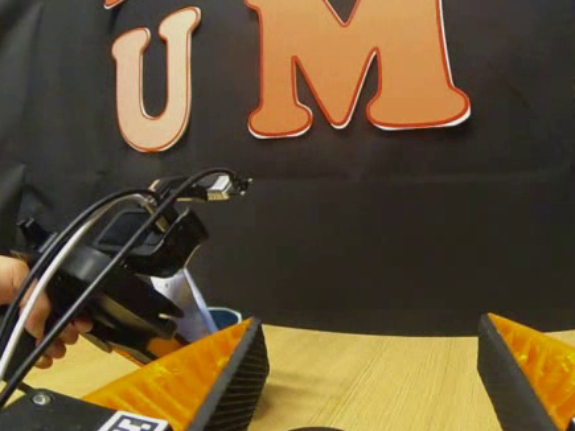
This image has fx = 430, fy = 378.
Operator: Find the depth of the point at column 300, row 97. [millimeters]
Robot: 637 millimeters
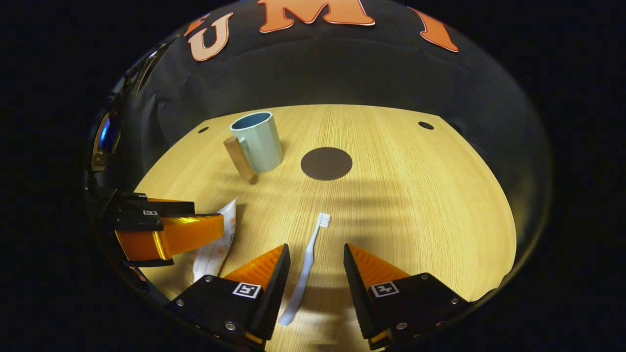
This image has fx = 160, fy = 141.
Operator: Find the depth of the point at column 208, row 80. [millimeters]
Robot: 414 millimeters
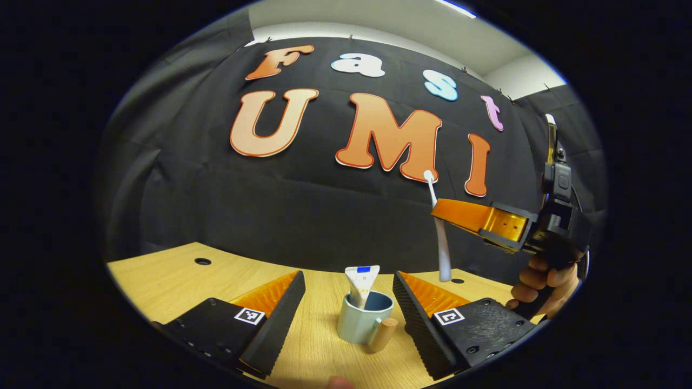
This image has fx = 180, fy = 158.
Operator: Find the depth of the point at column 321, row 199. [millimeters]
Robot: 537 millimeters
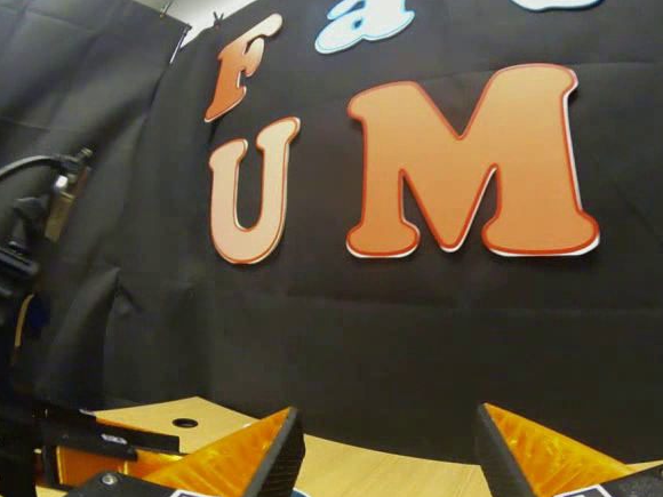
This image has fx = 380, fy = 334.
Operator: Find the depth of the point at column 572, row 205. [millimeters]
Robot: 366 millimeters
